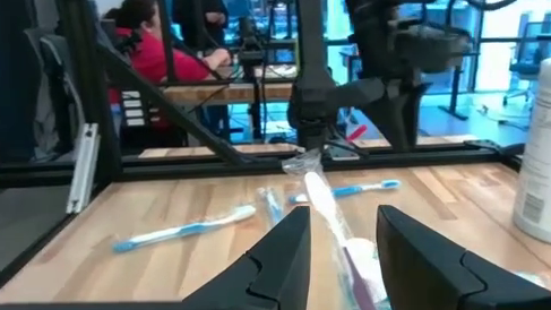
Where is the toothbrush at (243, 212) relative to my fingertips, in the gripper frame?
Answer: left 0.114m / down 0.195m / forward 0.368m
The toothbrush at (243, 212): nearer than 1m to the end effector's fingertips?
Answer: yes
